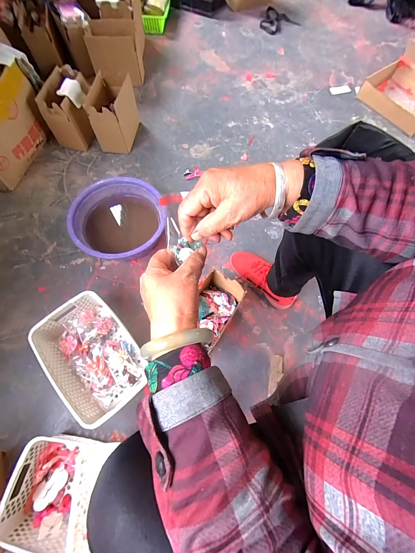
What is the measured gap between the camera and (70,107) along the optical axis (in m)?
0.86

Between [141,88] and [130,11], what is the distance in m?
0.32

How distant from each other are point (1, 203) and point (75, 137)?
0.37 meters

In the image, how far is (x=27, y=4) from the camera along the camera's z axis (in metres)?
1.11

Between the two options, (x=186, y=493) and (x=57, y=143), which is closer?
(x=186, y=493)

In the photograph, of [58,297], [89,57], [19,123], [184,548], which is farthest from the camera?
[89,57]

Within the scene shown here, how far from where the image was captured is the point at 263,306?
76.9 cm

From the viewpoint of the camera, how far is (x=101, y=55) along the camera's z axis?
41.98 inches

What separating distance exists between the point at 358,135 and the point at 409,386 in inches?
37.61

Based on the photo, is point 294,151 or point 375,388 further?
point 294,151

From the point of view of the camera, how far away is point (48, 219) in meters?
0.89

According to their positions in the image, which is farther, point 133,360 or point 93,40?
point 93,40

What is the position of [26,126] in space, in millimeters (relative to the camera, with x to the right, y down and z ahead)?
(-651, -540, 876)

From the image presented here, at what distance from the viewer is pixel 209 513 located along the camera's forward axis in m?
0.17

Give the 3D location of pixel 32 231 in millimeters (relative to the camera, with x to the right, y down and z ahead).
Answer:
(-607, -154, 845)

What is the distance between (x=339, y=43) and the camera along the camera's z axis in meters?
1.35

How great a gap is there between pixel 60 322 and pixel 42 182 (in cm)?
59.9

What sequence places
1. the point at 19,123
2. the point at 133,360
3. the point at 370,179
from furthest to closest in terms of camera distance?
the point at 19,123, the point at 133,360, the point at 370,179

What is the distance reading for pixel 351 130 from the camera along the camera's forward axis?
2.683ft

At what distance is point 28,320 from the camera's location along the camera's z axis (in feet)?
2.40

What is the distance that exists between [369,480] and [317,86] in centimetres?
158.1

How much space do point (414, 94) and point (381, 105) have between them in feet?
0.76

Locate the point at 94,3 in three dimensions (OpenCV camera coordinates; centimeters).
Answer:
(-50.4, -121.6, 108.6)
